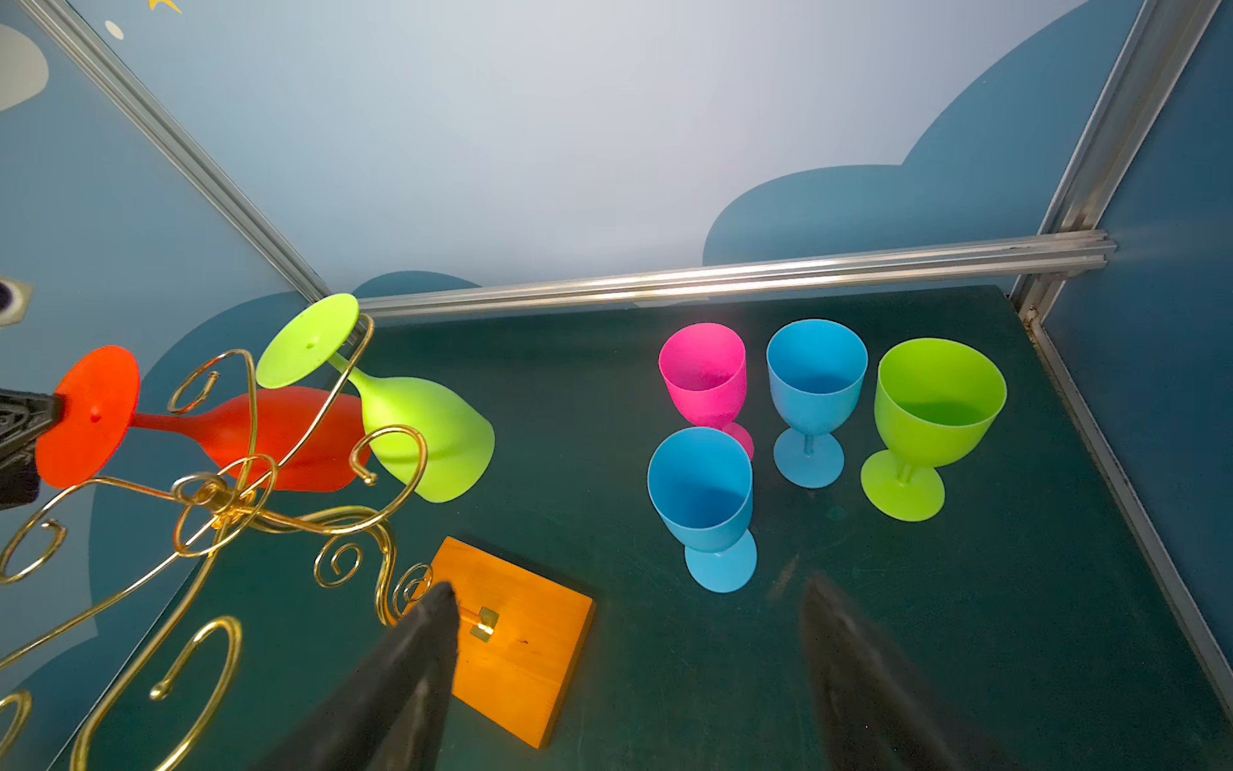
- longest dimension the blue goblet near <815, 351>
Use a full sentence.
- The longest side of the blue goblet near <815, 351> is approximately 7.2 in.
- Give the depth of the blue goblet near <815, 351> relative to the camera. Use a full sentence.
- The estimated depth of the blue goblet near <815, 351> from the camera is 16.9 in.
